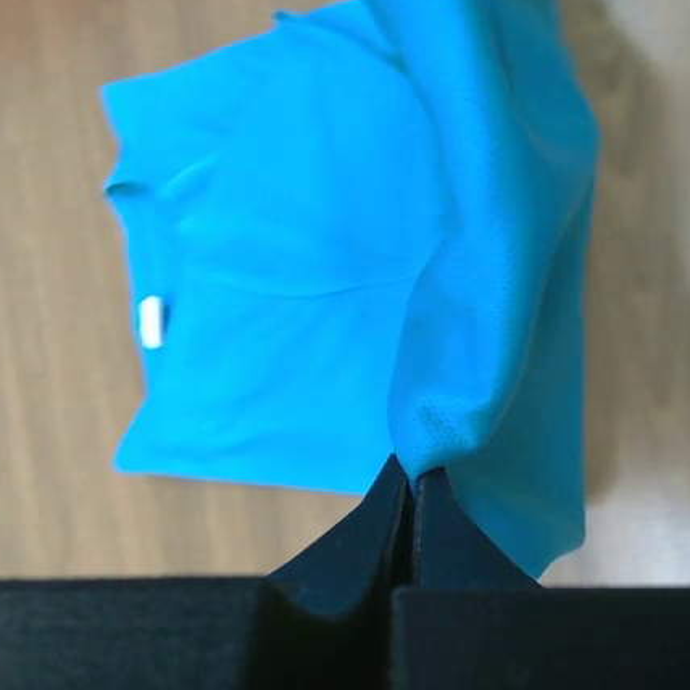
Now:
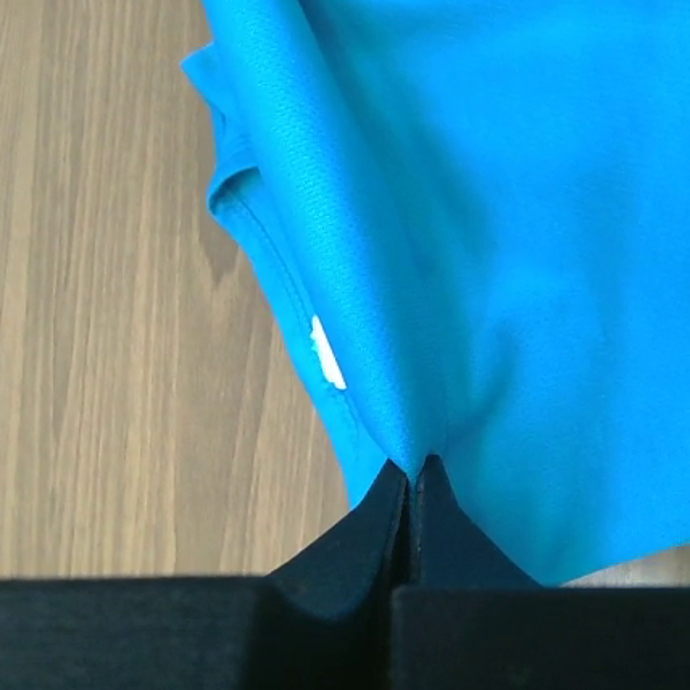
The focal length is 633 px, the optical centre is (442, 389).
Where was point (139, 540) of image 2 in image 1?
hidden
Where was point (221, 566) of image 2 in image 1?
hidden
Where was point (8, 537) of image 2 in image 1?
hidden
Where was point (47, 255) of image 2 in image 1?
[36, 424]
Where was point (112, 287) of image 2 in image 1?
[85, 436]
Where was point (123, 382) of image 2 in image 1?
[108, 502]
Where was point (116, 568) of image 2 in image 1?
hidden
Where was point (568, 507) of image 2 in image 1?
hidden
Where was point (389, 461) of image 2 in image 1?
on the gripper
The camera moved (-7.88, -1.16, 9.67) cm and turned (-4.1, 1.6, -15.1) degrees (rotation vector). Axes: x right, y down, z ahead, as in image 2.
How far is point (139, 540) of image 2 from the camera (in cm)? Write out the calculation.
In image 1: hidden, so can't triangulate
Estimated depth ≈ 28.5 cm
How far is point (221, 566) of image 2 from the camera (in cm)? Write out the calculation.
In image 1: hidden, so can't triangulate
Estimated depth ≈ 26.5 cm
